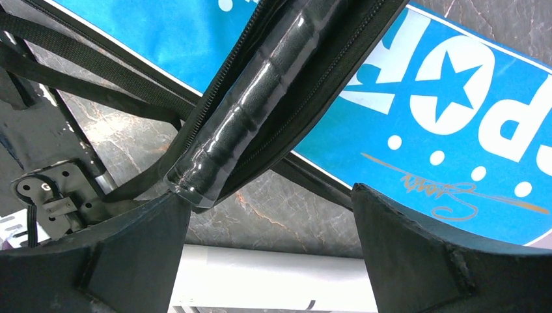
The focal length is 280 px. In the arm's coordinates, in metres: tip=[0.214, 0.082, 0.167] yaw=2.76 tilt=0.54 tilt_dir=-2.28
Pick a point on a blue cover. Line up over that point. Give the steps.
Blue cover: at (431, 130)
Where the gripper would land: (245, 120)
Gap right in the picture ≈ 0.208 m
Gap up in the picture ≈ -0.017 m
Picture right, in the arm's axes = (cos(yaw), sin(yaw)) = (cos(2.76), sin(2.76)) = (-0.928, 0.372)
Picture up, in the arm's axes = (-sin(yaw), cos(yaw)) = (-0.372, -0.928)
Move = gap right * picture right + gap up * picture up = 0.208 * (-0.928, 0.372) + (-0.017) * (-0.372, -0.928) = (-0.187, 0.093) m
Goal = tip + move = (0.214, 0.082) + (-0.187, 0.093) = (0.027, 0.175) m
Length of the move = sqrt((-0.187)^2 + 0.093^2) = 0.209 m
Already lined up (within 0.02 m)? 0.209 >= 0.02, so no
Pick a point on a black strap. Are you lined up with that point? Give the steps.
Black strap: at (16, 63)
Where the gripper would land: (245, 120)
Gap right in the picture ≈ -0.192 m
Gap up in the picture ≈ 0.058 m
Picture right, in the arm's axes = (cos(yaw), sin(yaw)) = (cos(2.76), sin(2.76)) = (-0.928, 0.372)
Picture up, in the arm's axes = (-sin(yaw), cos(yaw)) = (-0.372, -0.928)
Move = gap right * picture right + gap up * picture up = -0.192 * (-0.928, 0.372) + 0.058 * (-0.372, -0.928) = (0.157, -0.125) m
Goal = tip + move = (0.214, 0.082) + (0.157, -0.125) = (0.371, -0.043) m
Length of the move = sqrt(0.157^2 + (-0.125)^2) = 0.201 m
Lined up (within 0.02 m)? 0.201 >= 0.02, so no
